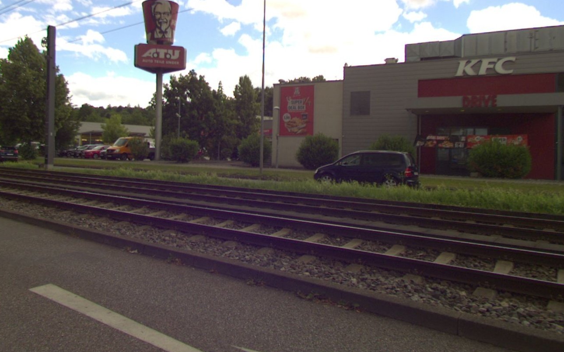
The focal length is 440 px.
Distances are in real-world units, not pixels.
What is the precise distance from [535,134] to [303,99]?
620 inches

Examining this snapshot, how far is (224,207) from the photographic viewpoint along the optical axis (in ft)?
33.3

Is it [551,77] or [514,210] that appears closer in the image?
[514,210]

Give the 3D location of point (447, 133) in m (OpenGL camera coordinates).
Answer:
(11.29, 2.92, -31.65)

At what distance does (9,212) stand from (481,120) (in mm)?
29250

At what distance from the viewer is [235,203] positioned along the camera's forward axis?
11239 mm

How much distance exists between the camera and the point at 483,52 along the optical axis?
31.8m

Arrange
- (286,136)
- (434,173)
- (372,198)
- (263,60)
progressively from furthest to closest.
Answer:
1. (286,136)
2. (263,60)
3. (434,173)
4. (372,198)

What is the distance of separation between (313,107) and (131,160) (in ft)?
55.5

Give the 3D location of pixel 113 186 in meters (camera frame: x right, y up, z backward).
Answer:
(-6.61, -0.41, -16.50)

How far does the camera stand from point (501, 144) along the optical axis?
24424mm

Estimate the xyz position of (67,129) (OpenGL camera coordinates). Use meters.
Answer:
(-25.83, 5.39, -49.59)

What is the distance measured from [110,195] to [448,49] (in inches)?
1121

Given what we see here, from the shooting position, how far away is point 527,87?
29556 millimetres

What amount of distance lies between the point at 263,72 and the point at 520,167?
46.0 feet

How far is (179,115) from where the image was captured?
36.7 meters

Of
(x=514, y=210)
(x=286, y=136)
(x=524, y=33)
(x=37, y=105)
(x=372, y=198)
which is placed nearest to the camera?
(x=514, y=210)

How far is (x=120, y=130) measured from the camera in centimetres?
6456

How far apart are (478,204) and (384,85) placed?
2351cm

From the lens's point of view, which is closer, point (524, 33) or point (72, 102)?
point (524, 33)

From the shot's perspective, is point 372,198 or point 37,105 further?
point 37,105

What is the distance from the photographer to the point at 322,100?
115ft

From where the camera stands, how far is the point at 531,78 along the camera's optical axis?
96.7 ft
